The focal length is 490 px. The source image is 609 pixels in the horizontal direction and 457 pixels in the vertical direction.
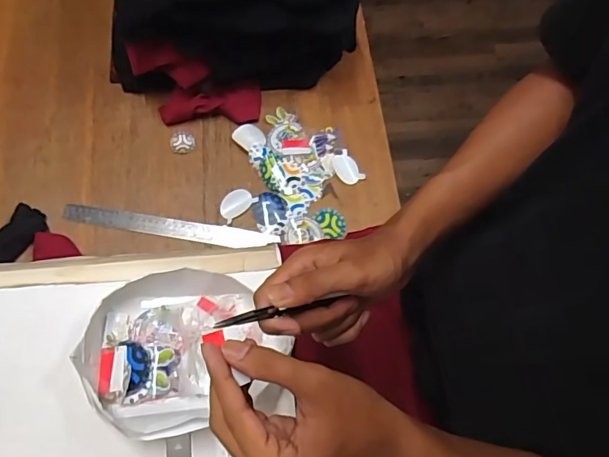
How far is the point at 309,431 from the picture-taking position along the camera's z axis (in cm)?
29.8

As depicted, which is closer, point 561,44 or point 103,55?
point 561,44

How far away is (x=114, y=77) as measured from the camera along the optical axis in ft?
2.628

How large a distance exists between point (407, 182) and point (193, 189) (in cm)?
103.3

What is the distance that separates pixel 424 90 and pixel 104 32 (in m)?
1.244

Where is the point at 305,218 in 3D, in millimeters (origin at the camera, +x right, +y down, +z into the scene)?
(2, -16, 752)

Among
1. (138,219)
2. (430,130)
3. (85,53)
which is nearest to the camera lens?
(138,219)

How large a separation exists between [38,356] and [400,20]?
68.51 inches

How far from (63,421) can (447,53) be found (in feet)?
5.858

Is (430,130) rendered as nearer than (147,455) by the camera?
No

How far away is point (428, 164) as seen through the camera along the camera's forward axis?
168.1 centimetres

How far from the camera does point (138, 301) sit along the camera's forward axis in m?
0.528

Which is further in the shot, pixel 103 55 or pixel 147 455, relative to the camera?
pixel 103 55

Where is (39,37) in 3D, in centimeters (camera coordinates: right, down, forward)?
(-45.9, -33.0, 84.1)

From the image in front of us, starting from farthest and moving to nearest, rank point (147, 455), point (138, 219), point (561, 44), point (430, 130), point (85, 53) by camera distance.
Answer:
point (430, 130) → point (85, 53) → point (138, 219) → point (147, 455) → point (561, 44)

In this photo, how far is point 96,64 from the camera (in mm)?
812

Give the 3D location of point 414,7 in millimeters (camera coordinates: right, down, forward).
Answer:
(421, -848, 1866)

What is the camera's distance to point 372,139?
0.802 m

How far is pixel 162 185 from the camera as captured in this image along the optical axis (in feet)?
2.484

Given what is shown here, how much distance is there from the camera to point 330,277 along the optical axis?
0.347 metres

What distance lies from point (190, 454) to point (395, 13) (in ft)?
5.784

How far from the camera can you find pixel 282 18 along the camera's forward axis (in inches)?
26.34

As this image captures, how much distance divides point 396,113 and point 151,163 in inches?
45.70
